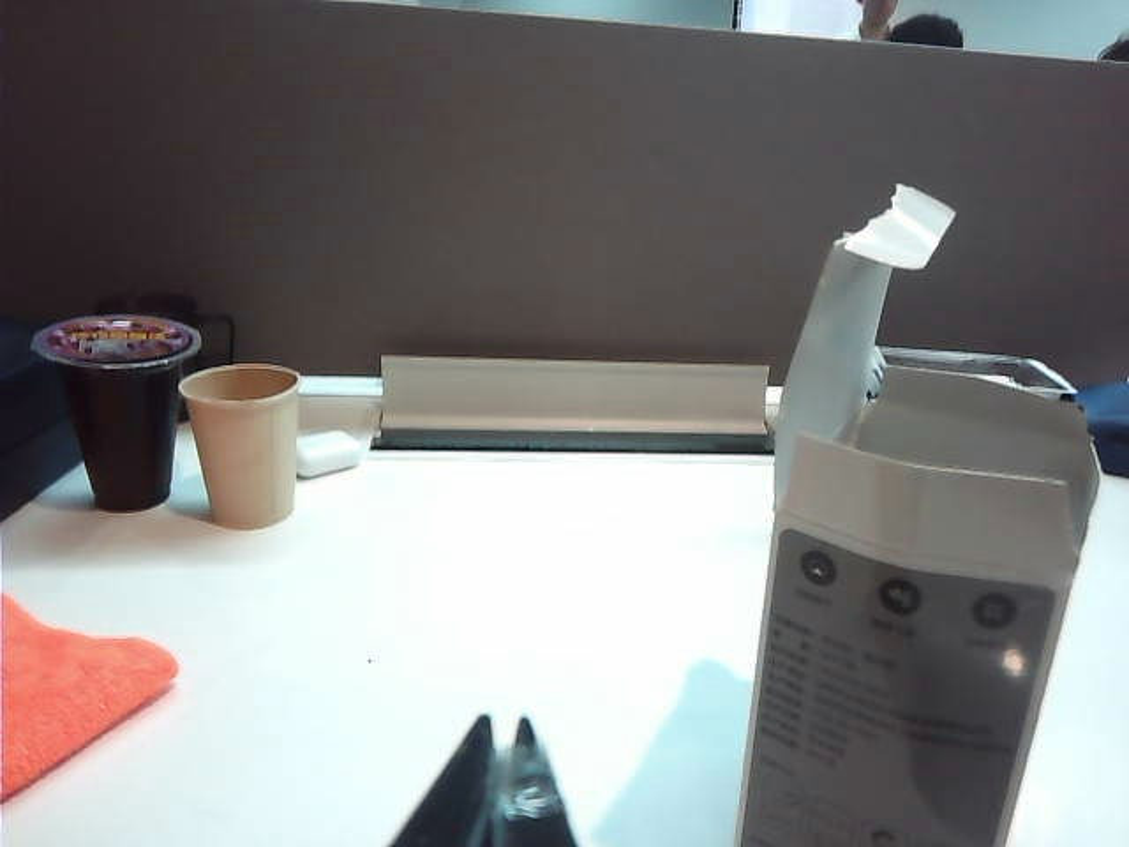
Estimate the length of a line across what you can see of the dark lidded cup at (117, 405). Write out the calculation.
True size ≈ 13.5 cm
Opposite edges: (117, 314), (117, 512)
Apparent size = 512 − 314 = 198 px
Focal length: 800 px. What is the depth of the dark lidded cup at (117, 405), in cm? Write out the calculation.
Distance from the camera = focal length × true size ÷ apparent size = 800 × 13.5 ÷ 198 = 54.5 cm
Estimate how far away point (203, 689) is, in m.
0.390
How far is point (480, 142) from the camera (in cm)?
69.9
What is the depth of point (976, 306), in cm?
80.4
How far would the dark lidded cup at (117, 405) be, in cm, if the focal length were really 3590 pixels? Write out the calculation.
Distance from the camera = focal length × true size ÷ apparent size = 3590 × 13.5 ÷ 198 = 244.8 cm
